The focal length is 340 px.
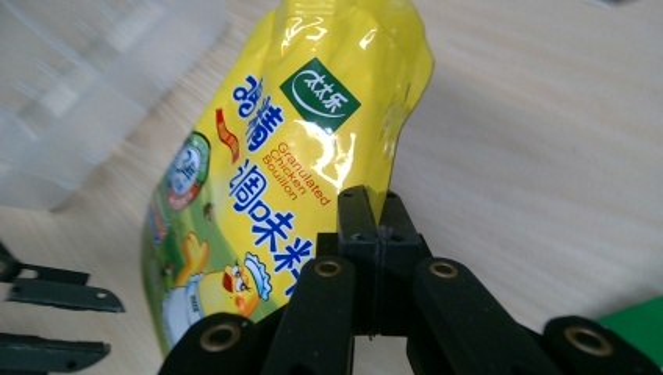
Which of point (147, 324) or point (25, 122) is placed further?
point (25, 122)

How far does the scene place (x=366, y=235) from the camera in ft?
0.26

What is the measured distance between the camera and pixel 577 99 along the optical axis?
0.637 feet

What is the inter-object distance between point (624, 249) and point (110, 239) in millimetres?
305

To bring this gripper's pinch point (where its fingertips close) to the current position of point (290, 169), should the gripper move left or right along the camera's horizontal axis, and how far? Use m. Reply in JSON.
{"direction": "left", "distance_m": 0.023}

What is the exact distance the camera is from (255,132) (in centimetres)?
13.4

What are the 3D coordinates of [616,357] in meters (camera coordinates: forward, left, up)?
(0.049, -0.042, -0.025)

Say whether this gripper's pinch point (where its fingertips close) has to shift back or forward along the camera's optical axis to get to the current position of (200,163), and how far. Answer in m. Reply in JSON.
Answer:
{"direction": "forward", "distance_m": 0.051}

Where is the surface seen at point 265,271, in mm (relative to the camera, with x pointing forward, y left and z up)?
(117, 23, -29)

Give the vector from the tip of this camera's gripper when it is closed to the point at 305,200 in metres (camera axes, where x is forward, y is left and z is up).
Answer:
(0.002, 0.017, 0.002)

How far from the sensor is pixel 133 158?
10.14 inches

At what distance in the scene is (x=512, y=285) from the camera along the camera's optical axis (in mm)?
169

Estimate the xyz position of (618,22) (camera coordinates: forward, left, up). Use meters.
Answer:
(0.205, -0.175, 0.100)

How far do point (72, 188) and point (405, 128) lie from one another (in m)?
0.24

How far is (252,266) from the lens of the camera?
0.396 feet

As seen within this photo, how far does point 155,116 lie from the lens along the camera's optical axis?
267mm

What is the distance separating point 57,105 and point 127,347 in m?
0.23

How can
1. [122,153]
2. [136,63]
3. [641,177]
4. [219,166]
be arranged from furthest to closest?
[122,153] > [136,63] > [641,177] > [219,166]

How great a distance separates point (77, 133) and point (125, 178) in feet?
0.14

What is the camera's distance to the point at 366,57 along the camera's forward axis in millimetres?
112

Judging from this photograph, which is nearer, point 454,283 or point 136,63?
point 454,283

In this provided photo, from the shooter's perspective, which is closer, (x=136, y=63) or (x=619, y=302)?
(x=619, y=302)

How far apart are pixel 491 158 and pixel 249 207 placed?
141mm

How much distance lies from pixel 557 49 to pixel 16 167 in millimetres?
340

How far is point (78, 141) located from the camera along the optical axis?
227 mm

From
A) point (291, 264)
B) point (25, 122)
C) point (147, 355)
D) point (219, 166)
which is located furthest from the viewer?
point (25, 122)

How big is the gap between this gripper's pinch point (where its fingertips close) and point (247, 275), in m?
0.05
